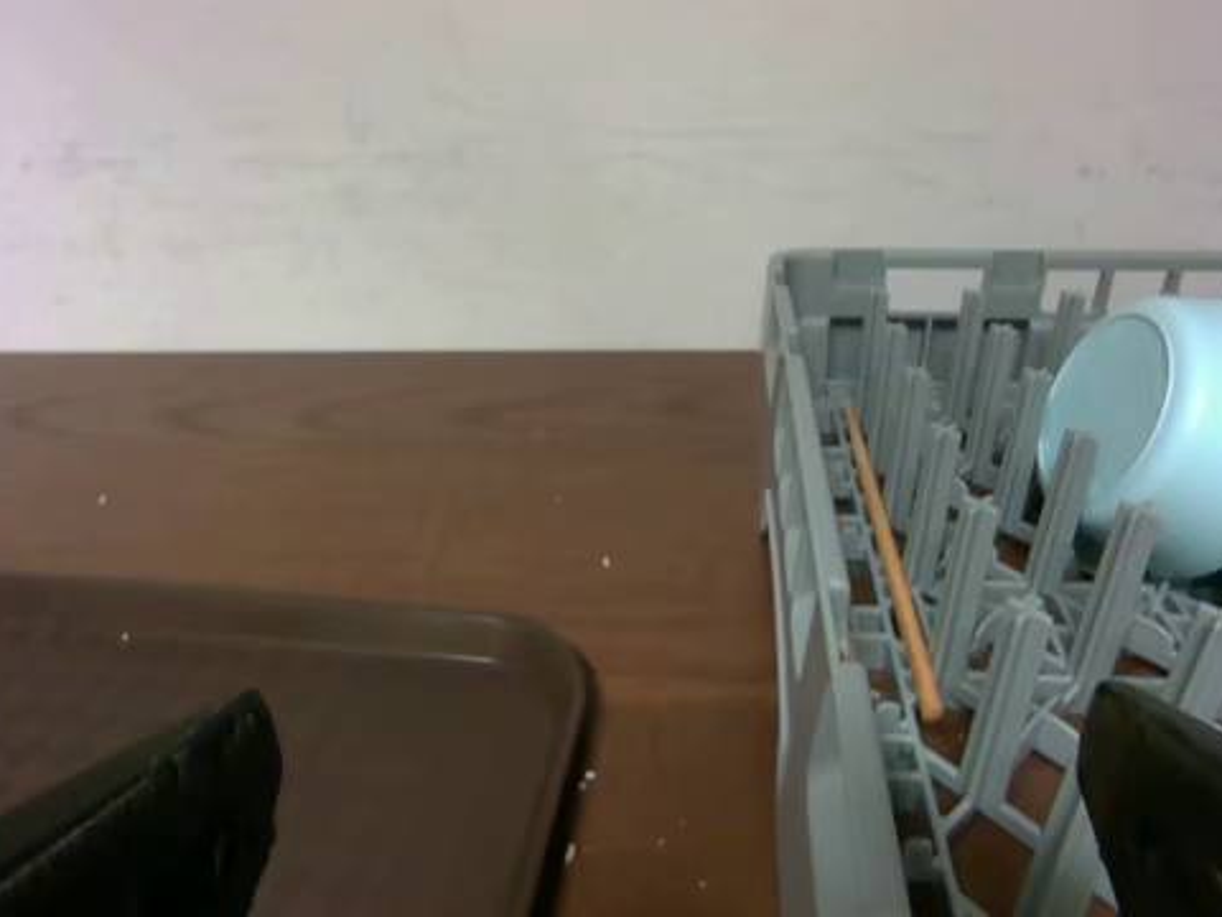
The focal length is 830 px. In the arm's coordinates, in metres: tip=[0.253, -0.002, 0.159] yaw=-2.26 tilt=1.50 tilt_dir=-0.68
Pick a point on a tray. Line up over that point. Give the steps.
Tray: at (19, 671)
Where the gripper would land: below the picture
Error right in the picture: about -0.272 m
Error up in the picture: about 0.184 m
Picture right, in the arm's axes = (cos(yaw), sin(yaw)) = (cos(-2.26), sin(-2.26)) = (-0.636, -0.772)
Picture up, in the arm's axes = (-sin(yaw), cos(yaw)) = (0.772, -0.636)
Move = error right * picture right + error up * picture up = -0.272 * (-0.636, -0.772) + 0.184 * (0.772, -0.636) = (0.315, 0.093) m
Goal = tip + move = (0.253, -0.002) + (0.315, 0.093) = (0.568, 0.091) m
Length of the move = sqrt(0.315^2 + 0.093^2) = 0.328 m
Lined up before moving (within 0.02 m)? 0.328 >= 0.02, so no
